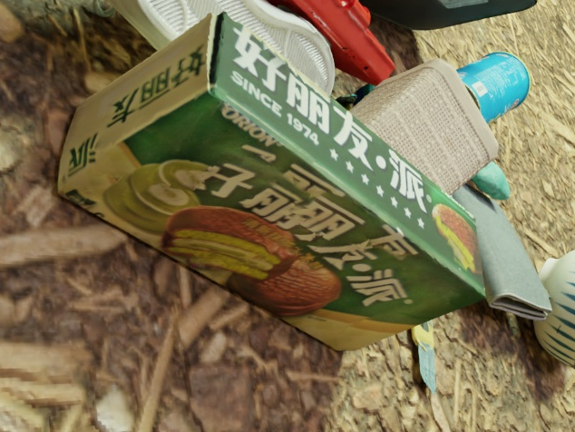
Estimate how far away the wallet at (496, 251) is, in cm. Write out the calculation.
Opposite edges: (465, 184), (533, 320)
Physical span ~ 14.1 cm
Apparent span = sqrt((533 - 465)**2 + (320 - 184)**2) = 152 px
Focal length ~ 830 px
Depth = focal length * physical span / apparent span = 830 * 14.1 / 152 = 77.0 cm
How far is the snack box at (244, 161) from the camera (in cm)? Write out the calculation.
Opposite edges: (109, 87), (481, 298)
Physical span ~ 24.6 cm
Apparent span = sqrt((481 - 109)**2 + (298 - 87)**2) = 428 px
Depth = focal length * physical span / apparent span = 830 * 24.6 / 428 = 47.7 cm
